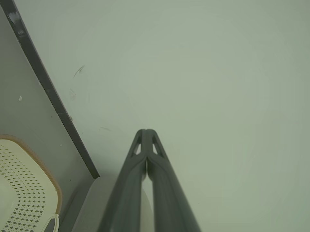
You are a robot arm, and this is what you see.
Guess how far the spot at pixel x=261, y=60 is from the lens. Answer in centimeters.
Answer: 45.3
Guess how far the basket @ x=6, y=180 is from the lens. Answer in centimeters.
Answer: 39.2
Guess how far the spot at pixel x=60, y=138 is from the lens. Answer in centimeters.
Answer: 64.2
